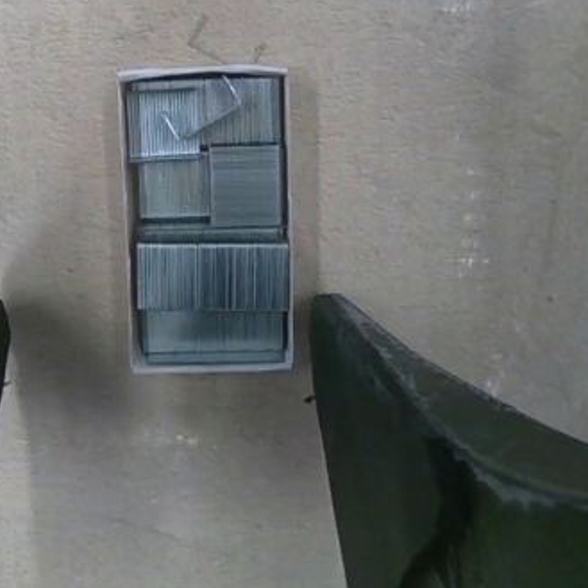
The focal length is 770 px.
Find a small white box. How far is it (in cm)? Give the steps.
Location: (206, 124)
Opposite edges: (202, 69), (211, 371)
Size in the image = √((211 − 202)² + (371 − 69)²) = 302 px
Actual size ≈ 5.5 cm
Distance = focal length × actual size / size in the image = 770 × 5.5 / 302 = 14.0 cm
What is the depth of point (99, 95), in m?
0.15
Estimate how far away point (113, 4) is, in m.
0.14
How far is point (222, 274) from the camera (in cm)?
13.8
